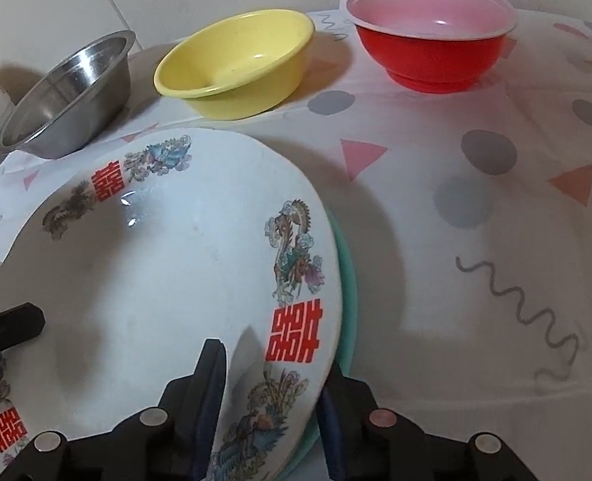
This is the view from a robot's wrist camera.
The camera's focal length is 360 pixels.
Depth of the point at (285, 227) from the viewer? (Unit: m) 0.133 m
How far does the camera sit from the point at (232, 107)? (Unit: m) 0.210 m
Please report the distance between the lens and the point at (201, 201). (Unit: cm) 17.0 cm
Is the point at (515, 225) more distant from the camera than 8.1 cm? Yes
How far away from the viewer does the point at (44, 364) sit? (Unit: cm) 14.3 cm
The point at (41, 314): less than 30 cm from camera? Yes
